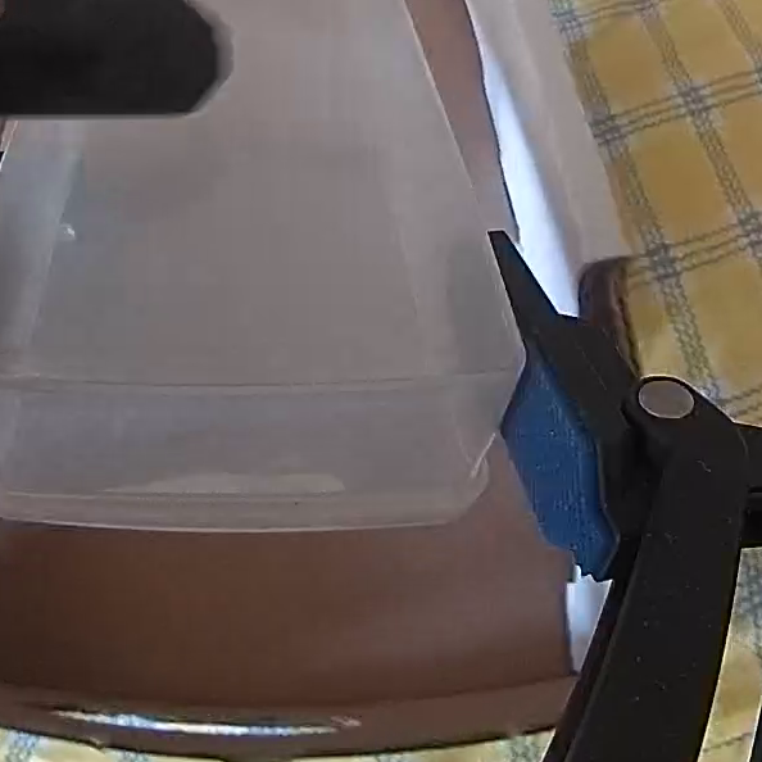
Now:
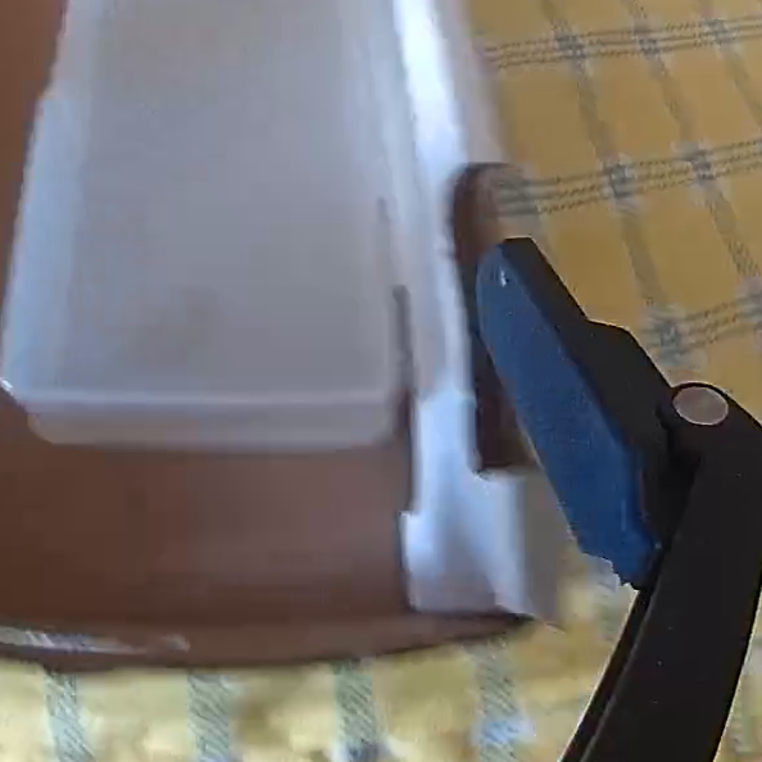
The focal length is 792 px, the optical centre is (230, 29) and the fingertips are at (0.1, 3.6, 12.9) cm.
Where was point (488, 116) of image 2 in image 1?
[611, 193]
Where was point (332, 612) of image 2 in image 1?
[500, 682]
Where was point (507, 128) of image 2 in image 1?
[638, 197]
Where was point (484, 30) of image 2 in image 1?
[608, 98]
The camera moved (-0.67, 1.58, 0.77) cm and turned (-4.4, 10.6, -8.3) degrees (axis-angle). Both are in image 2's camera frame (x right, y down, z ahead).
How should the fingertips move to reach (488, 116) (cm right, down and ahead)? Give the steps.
In image 1: (611, 193)
Lens distortion: too large to triangulate
Depth ≈ 13.9 cm
Right of the camera ≈ 4.7 cm
Down from the camera ≈ 1.6 cm
From the fingertips = (right, down, depth) - fingertips = (4.7, 1.6, 13.9) - (0.1, 3.6, 12.9) = (4.6, -2.0, 1.0) cm
Is that point where the fingertips would close? maybe
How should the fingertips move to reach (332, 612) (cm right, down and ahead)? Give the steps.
In image 1: (500, 682)
Lens distortion: too large to triangulate
Depth ≈ 12.8 cm
Right of the camera ≈ 2.1 cm
Down from the camera ≈ 11.9 cm
From the fingertips = (right, down, depth) - fingertips = (2.1, 11.9, 12.8) - (0.1, 3.6, 12.9) = (2.0, 8.3, -0.1) cm
Is that point where the fingertips would close? no
